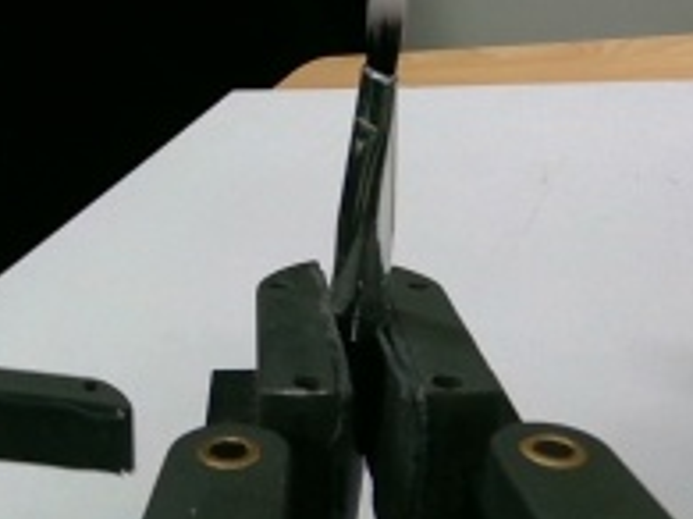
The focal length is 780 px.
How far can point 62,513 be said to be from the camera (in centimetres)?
32.7

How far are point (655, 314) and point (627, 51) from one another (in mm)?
282

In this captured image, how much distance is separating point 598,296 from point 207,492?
285mm

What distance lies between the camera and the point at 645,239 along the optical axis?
0.343 metres

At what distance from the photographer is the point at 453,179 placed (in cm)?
44.0

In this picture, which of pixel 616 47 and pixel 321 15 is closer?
pixel 616 47

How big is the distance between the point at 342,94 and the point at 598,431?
38.4 centimetres

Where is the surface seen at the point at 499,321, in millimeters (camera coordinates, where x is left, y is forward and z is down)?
(-64, 333, 26)

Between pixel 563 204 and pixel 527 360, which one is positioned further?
pixel 563 204

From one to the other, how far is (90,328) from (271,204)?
0.137 meters

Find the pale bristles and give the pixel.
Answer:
(389, 12)

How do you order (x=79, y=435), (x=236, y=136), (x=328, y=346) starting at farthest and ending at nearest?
(x=236, y=136) → (x=79, y=435) → (x=328, y=346)

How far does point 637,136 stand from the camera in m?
0.409

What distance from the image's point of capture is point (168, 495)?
0.208 ft

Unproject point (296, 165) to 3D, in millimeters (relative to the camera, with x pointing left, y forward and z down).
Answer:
(35, 527, -64)

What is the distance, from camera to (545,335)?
1.041 feet

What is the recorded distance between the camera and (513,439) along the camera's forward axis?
74 millimetres

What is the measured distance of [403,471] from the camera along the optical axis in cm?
8.1
